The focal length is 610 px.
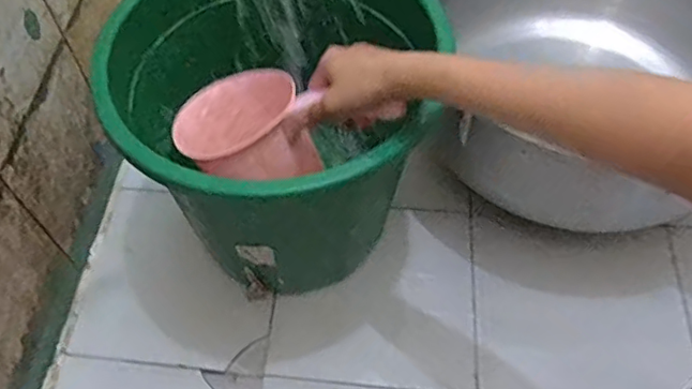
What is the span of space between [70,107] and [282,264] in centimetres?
32.8

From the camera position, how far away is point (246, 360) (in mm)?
740

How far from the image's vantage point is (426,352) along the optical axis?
29.80 inches

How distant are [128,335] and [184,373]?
0.294 ft

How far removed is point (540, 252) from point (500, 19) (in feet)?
1.320

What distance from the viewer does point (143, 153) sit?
51.2cm

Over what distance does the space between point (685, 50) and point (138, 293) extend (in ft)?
2.803

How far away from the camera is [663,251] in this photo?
0.733 metres

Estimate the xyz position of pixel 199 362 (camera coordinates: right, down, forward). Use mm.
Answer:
(-180, 206, 738)

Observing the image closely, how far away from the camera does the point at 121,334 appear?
0.752 m

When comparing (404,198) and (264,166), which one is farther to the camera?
(404,198)

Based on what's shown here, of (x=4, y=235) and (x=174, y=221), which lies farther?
(x=174, y=221)

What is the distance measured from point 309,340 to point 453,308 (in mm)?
187

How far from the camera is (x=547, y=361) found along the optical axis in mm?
749

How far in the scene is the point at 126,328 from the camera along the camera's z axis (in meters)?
0.756

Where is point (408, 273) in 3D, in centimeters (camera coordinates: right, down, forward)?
(8.1, 10.4, 81.0)

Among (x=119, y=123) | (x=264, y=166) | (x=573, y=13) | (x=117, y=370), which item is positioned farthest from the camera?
(x=573, y=13)

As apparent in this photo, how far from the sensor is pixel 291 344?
2.470 ft

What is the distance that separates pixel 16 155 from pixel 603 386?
0.704m

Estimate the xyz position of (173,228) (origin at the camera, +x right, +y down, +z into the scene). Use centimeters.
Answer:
(-23.3, 4.6, 80.5)

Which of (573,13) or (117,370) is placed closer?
(117,370)

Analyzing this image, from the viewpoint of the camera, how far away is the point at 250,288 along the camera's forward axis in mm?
769

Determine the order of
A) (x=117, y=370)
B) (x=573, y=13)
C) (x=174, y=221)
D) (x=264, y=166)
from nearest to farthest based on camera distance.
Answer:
(x=264, y=166)
(x=117, y=370)
(x=174, y=221)
(x=573, y=13)
